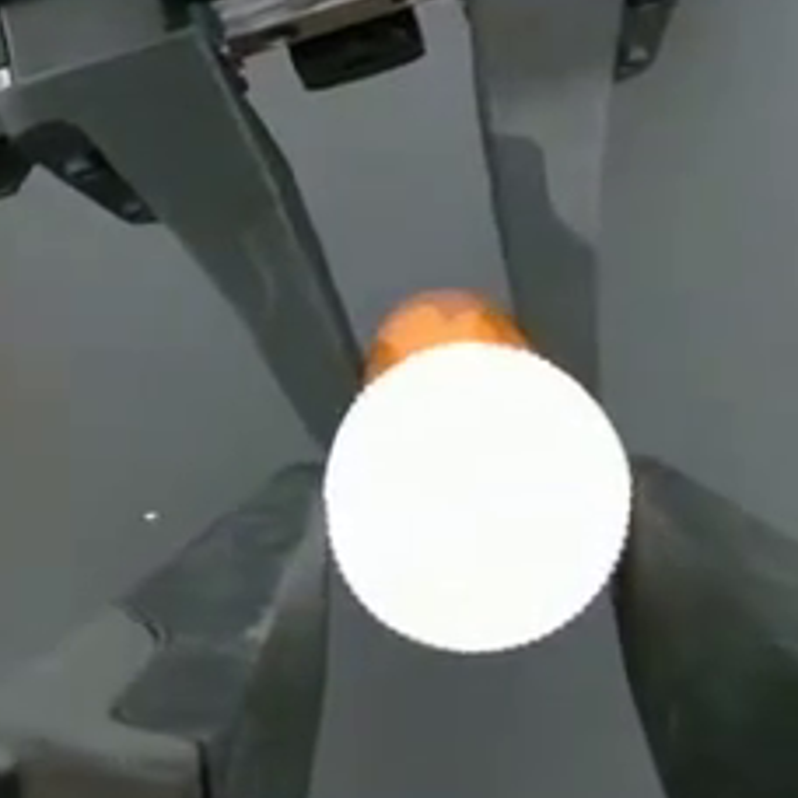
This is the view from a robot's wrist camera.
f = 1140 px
The estimated width of the orange white-capped bottle near (477, 463) is 2.5 cm.
From where the picture was taken, the orange white-capped bottle near (477, 463) is about 9.5 cm away.
